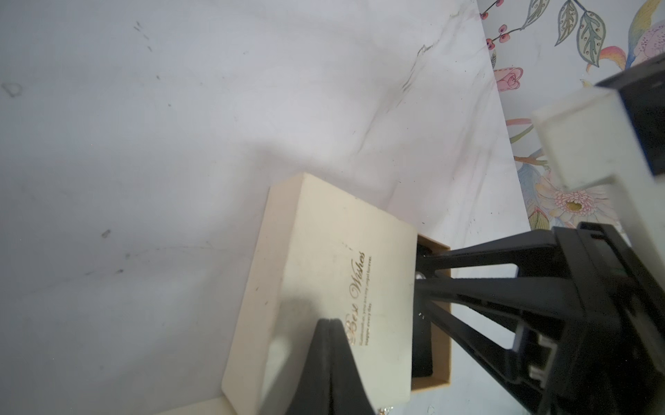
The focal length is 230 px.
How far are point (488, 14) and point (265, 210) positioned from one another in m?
0.661

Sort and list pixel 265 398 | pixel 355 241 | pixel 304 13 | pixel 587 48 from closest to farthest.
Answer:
pixel 265 398, pixel 355 241, pixel 304 13, pixel 587 48

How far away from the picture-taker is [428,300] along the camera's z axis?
0.487 ft

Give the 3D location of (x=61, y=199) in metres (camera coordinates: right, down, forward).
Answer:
(-0.092, -0.001, 0.079)

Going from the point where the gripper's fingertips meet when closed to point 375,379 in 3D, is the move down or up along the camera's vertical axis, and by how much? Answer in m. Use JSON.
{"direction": "down", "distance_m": 0.026}

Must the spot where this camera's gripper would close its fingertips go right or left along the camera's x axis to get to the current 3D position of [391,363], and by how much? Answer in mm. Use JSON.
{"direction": "right", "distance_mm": 30}

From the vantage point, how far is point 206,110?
0.369 feet

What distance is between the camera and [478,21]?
0.447 metres

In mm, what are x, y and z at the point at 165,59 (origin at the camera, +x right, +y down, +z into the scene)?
(-74, -61, 105)

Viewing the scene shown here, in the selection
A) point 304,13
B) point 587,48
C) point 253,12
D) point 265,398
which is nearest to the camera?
point 265,398

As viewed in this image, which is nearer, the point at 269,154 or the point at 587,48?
the point at 269,154

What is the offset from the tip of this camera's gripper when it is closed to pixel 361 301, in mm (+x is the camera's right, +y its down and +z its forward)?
(15, -7, 14)

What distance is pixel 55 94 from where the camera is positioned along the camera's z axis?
0.269 feet

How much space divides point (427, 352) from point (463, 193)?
19.5cm

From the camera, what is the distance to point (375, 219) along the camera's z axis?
12.3 centimetres

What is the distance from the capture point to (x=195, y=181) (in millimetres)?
106

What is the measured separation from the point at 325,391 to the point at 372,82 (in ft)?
0.667

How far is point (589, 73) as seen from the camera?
41.8cm

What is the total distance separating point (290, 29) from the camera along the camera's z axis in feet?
0.499

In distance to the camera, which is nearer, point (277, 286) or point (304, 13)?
point (277, 286)

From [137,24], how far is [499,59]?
64.5 cm

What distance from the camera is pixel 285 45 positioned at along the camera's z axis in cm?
14.8

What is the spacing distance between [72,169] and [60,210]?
1.4cm

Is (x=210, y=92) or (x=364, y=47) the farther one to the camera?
(x=364, y=47)

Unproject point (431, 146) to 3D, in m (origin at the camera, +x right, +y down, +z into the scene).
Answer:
(0.110, -0.057, 0.252)

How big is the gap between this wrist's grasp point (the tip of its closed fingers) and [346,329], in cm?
0.9

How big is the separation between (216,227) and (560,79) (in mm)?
644
